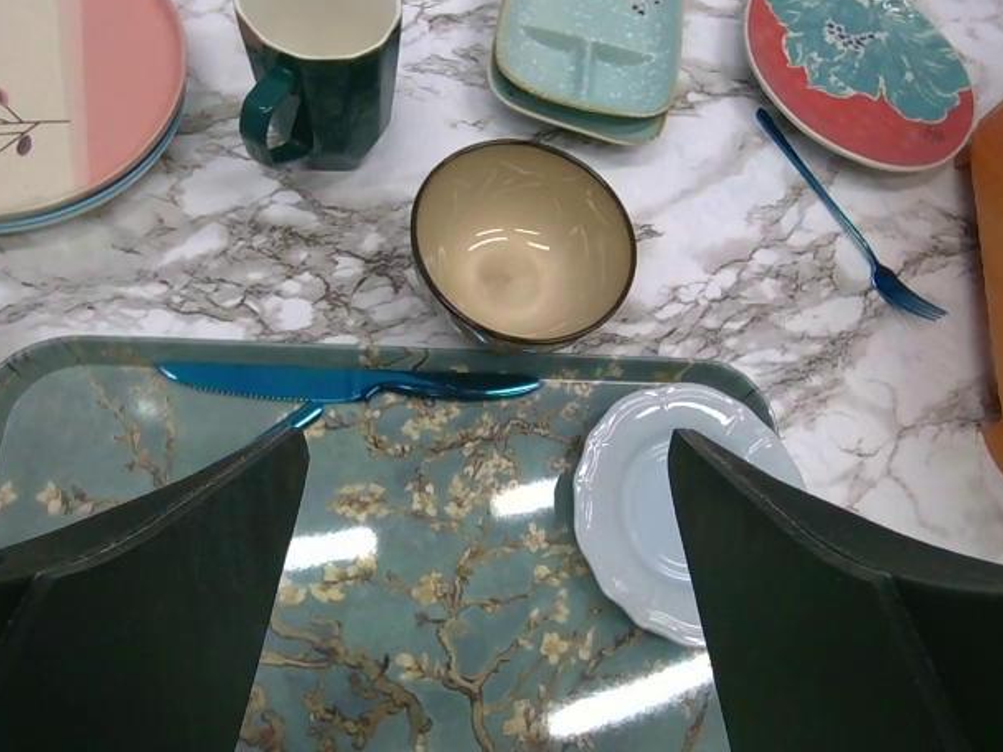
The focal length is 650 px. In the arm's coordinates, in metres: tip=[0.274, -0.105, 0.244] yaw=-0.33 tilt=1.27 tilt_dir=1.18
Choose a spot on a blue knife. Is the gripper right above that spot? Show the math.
Blue knife: at (273, 381)
Where the gripper would land: (419, 552)
Gap right in the image: about -0.087 m
Gap up in the image: about 0.091 m
Image right, in the arm's axes = (cos(yaw), sin(yaw)) = (cos(-0.33), sin(-0.33)) = (0.946, -0.324)
Image up, in the arm's axes = (-sin(yaw), cos(yaw)) = (0.324, 0.946)
Move = gap right * image right + gap up * image up = -0.087 * (0.946, -0.324) + 0.091 * (0.324, 0.946) = (-0.053, 0.114) m
Goal = tip + move = (0.274, -0.105) + (-0.053, 0.114) = (0.221, 0.009) m
Length of the move = sqrt((-0.053)^2 + 0.114^2) = 0.126 m
Lined up (within 0.02 m)? 0.126 >= 0.02, so no
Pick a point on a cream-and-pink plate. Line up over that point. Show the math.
Cream-and-pink plate: at (86, 47)
Where the gripper would land: (419, 552)
Gap right in the image: about -0.221 m
Gap up in the image: about 0.289 m
Image right, in the arm's axes = (cos(yaw), sin(yaw)) = (cos(-0.33), sin(-0.33)) = (0.946, -0.324)
Image up, in the arm's axes = (-sin(yaw), cos(yaw)) = (0.324, 0.946)
Move = gap right * image right + gap up * image up = -0.221 * (0.946, -0.324) + 0.289 * (0.324, 0.946) = (-0.115, 0.345) m
Goal = tip + move = (0.274, -0.105) + (-0.115, 0.345) = (0.159, 0.240) m
Length of the move = sqrt((-0.115)^2 + 0.345^2) = 0.364 m
Already lined up (within 0.02 m)? 0.364 >= 0.02, so no
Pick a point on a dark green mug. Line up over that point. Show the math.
Dark green mug: at (317, 18)
Where the gripper would land: (419, 552)
Gap right in the image: about -0.075 m
Gap up in the image: about 0.255 m
Image right, in the arm's axes = (cos(yaw), sin(yaw)) = (cos(-0.33), sin(-0.33)) = (0.946, -0.324)
Image up, in the arm's axes = (-sin(yaw), cos(yaw)) = (0.324, 0.946)
Move = gap right * image right + gap up * image up = -0.075 * (0.946, -0.324) + 0.255 * (0.324, 0.946) = (0.012, 0.266) m
Goal = tip + move = (0.274, -0.105) + (0.012, 0.266) = (0.286, 0.161) m
Length of the move = sqrt(0.012^2 + 0.266^2) = 0.266 m
Already lined up (within 0.02 m)? 0.266 >= 0.02, so no
